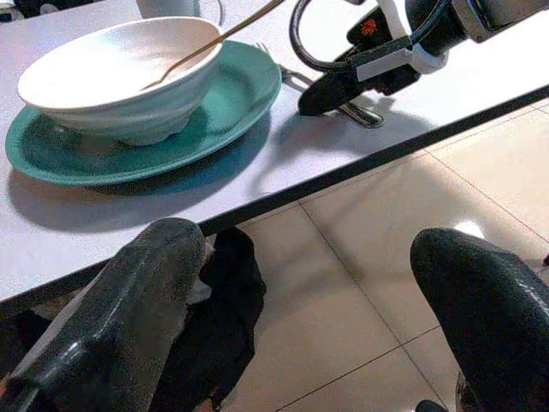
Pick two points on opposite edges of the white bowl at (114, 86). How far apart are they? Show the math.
Actual size ≈ 12.1 cm
Edge pixels: (24, 100), (215, 71)
Size in pixels = √((215 - 24)² + (100 - 71)²) = 193 px
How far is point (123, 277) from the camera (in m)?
0.065
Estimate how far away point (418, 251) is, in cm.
9.9
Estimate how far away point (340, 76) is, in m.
0.254
